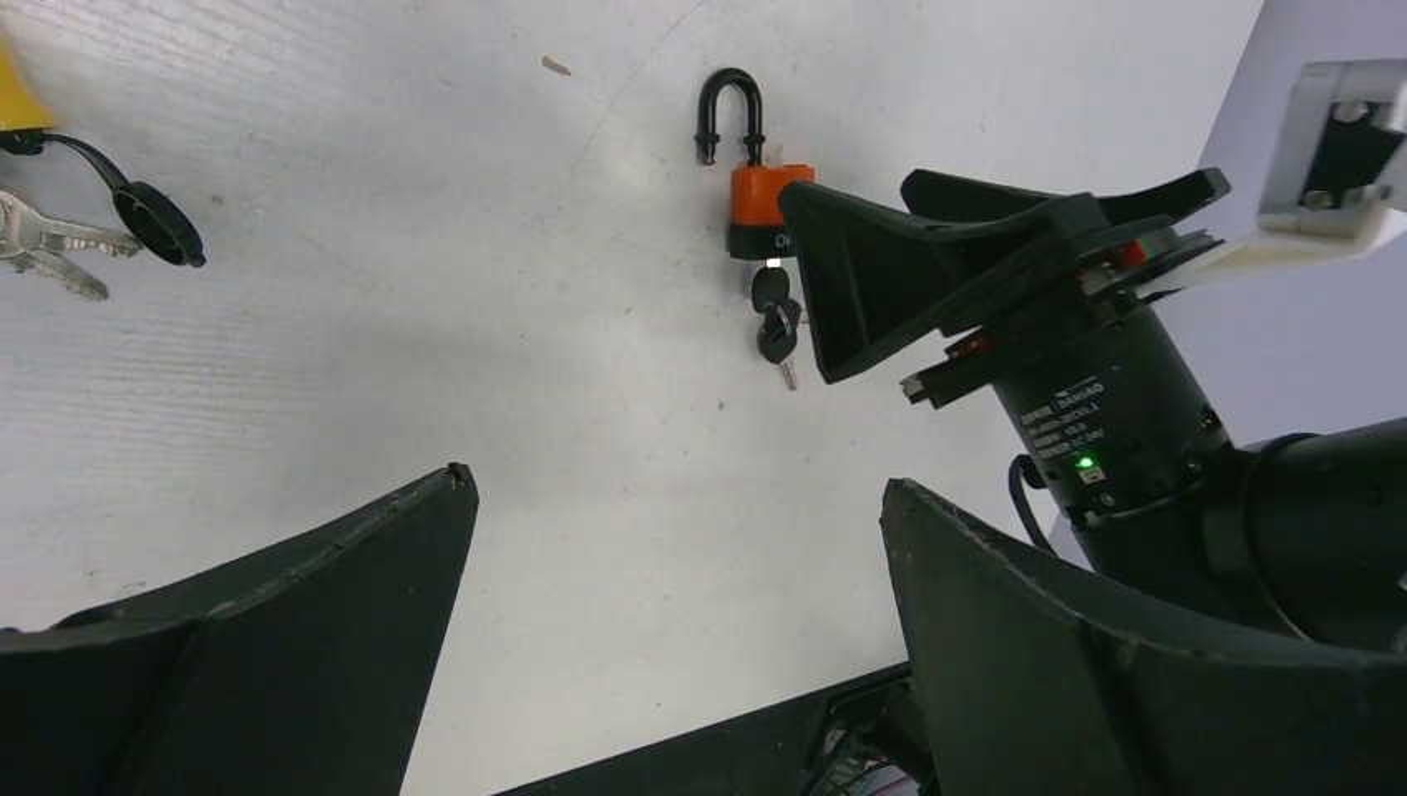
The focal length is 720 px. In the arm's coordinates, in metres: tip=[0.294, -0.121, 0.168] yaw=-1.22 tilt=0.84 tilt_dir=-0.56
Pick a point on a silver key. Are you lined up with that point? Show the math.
Silver key: at (37, 232)
Where the gripper would land, going straight down: (399, 320)
Gap right in the image ≈ -0.090 m
Gap up in the image ≈ 0.042 m
Image right, in the arm's axes = (cos(yaw), sin(yaw)) = (cos(-1.22), sin(-1.22)) = (0.344, -0.939)
Image up, in the arm's axes = (-sin(yaw), cos(yaw)) = (0.939, 0.344)
Move = gap right * image right + gap up * image up = -0.090 * (0.344, -0.939) + 0.042 * (0.939, 0.344) = (0.008, 0.099) m
Target = tip + move = (0.294, -0.121) + (0.008, 0.099) = (0.302, -0.022) m
Length of the move = sqrt(0.008^2 + 0.099^2) = 0.099 m
Lined up (within 0.02 m)? 0.099 >= 0.02, so no
